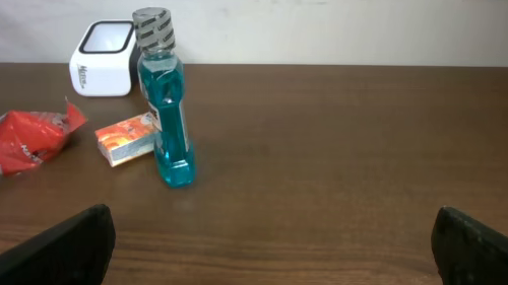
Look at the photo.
In this picture, how far from the camera is the bottle at (160, 67)? In cm, please. Round it. Return JSON.
Answer: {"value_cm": 28}
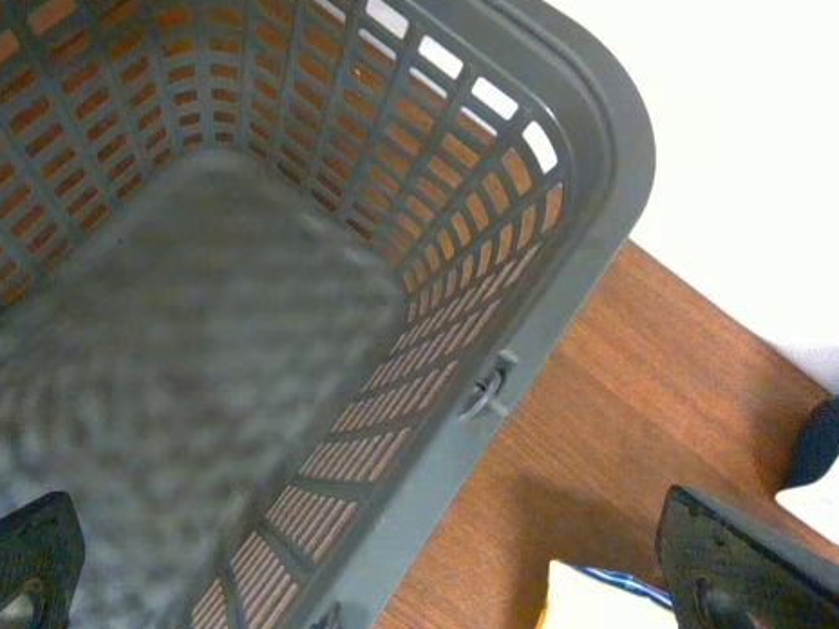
In this picture, how far from the camera is the grey basket at (17, 112)? In cm, please. Round it. Return JSON.
Answer: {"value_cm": 32}
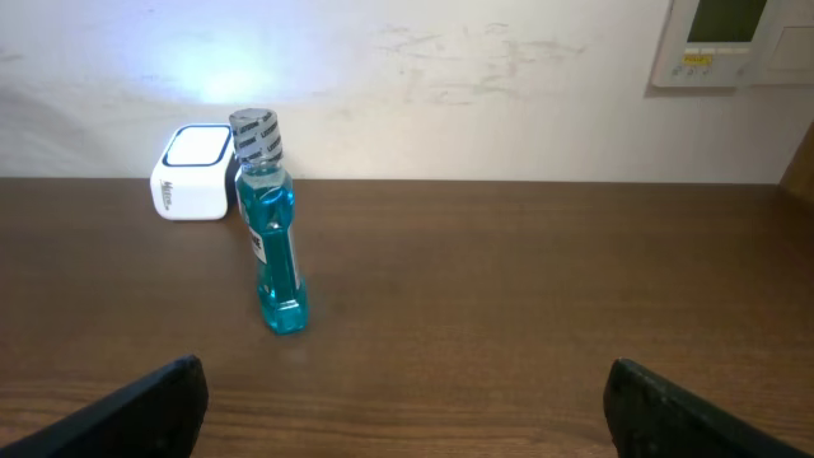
In this picture, how far from the camera is the bottle at (263, 183)? In cm, please. Round it. Return JSON.
Answer: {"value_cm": 28}
